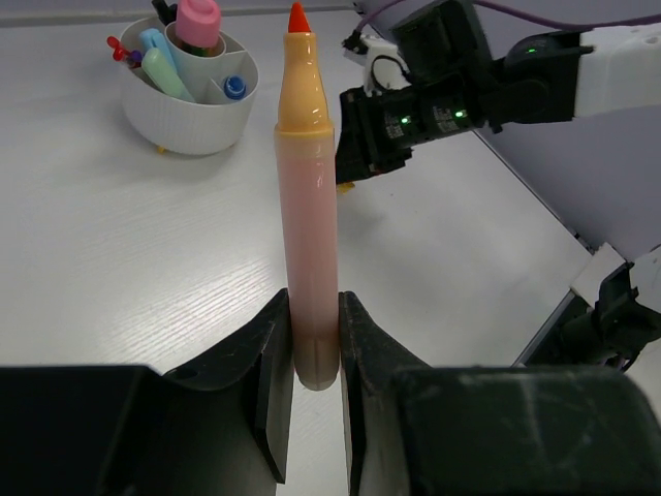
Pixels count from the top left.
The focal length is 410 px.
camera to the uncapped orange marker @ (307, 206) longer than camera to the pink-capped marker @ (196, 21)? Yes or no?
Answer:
no
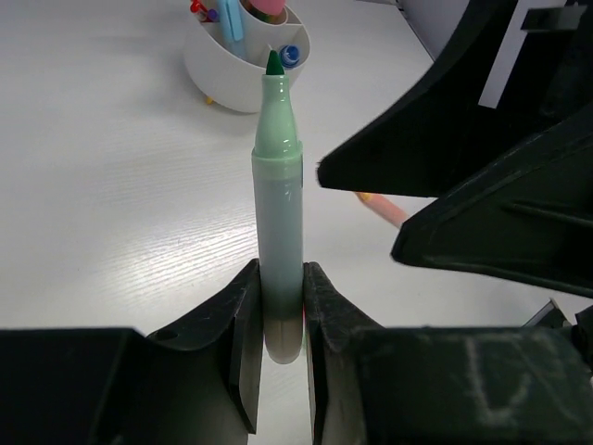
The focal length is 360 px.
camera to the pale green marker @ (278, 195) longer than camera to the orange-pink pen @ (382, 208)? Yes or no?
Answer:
no
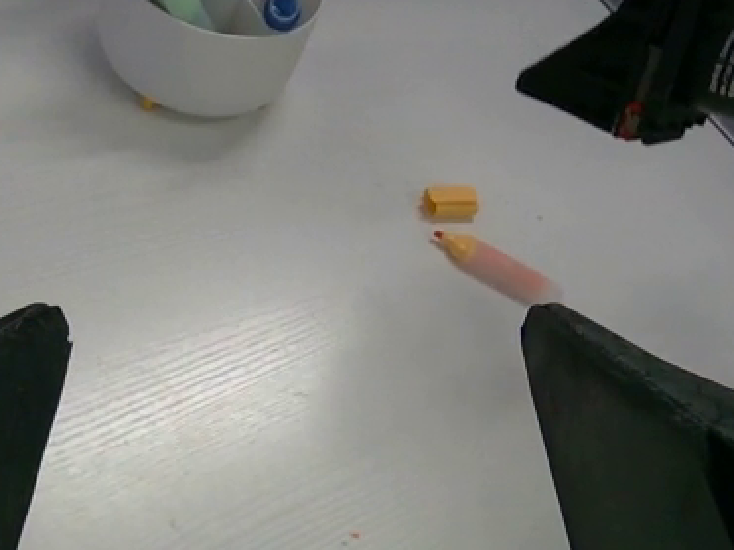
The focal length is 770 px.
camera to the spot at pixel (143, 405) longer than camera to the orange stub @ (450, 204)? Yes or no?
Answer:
no
